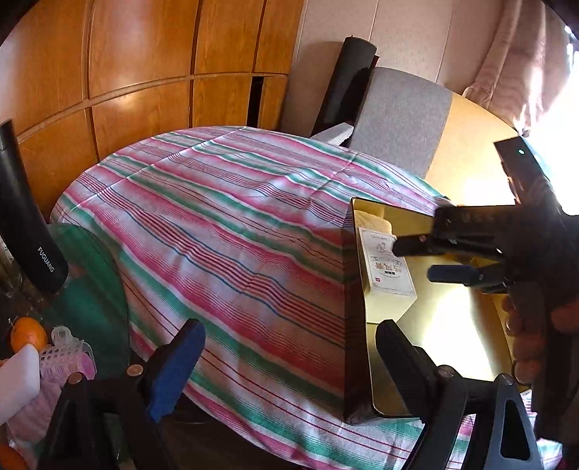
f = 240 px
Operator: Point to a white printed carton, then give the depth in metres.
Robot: <387, 278>, 0.208 m
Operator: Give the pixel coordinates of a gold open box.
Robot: <457, 332>
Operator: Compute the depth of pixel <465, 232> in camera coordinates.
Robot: 0.116 m
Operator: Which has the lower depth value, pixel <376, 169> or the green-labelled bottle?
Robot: I can't spot any green-labelled bottle.
